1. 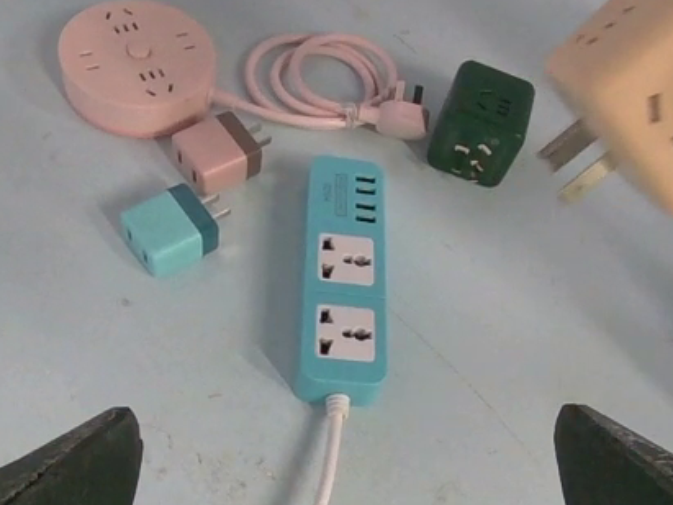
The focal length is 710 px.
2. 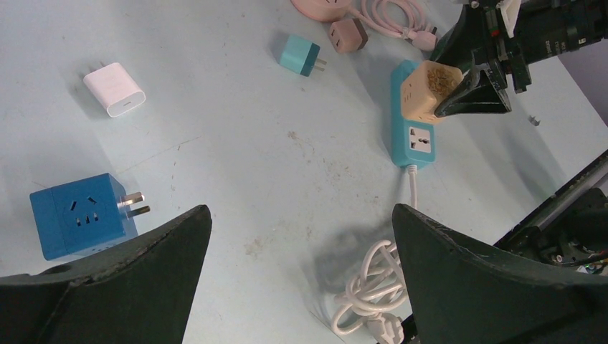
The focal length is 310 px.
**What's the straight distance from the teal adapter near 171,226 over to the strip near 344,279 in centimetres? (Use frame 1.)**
10.5cm

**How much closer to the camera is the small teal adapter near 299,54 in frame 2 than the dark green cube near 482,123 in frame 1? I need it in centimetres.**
6.2cm

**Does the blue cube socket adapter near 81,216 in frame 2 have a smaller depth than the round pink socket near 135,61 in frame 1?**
yes

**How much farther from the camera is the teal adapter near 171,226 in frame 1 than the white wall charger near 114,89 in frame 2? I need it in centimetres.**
8.4cm

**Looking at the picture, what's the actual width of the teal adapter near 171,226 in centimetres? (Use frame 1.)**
4.9cm

